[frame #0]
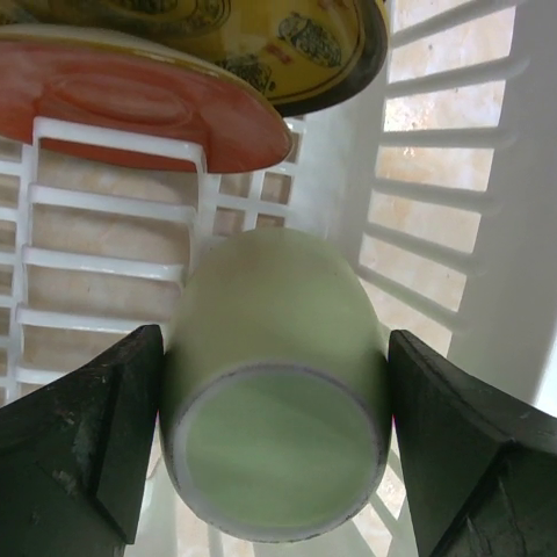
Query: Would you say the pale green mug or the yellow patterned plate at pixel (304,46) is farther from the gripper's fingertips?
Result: The yellow patterned plate
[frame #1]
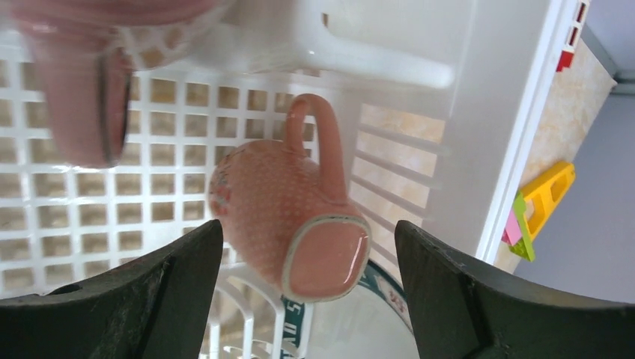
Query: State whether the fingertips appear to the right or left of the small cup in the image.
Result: Right
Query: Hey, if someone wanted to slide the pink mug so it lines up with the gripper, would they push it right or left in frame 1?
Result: Right
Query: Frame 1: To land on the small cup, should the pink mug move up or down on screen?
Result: Down
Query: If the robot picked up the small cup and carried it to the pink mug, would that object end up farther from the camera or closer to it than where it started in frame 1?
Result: Closer
